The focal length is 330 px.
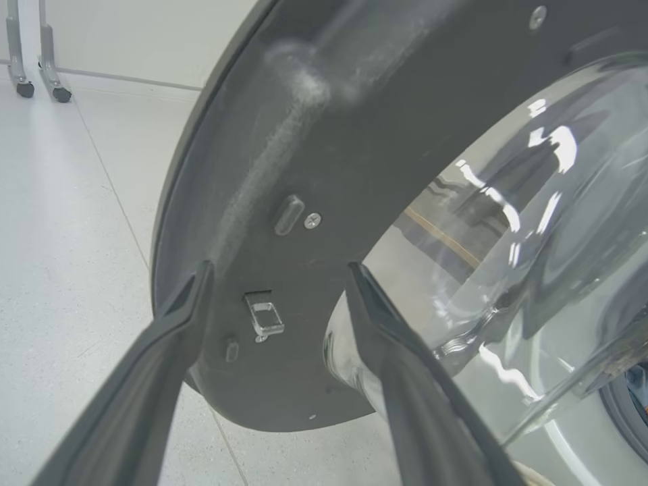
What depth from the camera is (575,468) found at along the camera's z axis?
1.547 feet

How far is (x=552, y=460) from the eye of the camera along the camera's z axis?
0.48 meters

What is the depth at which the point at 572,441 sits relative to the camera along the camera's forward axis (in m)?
0.47

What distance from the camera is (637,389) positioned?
18.49 inches

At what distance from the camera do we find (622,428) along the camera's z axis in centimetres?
44.0
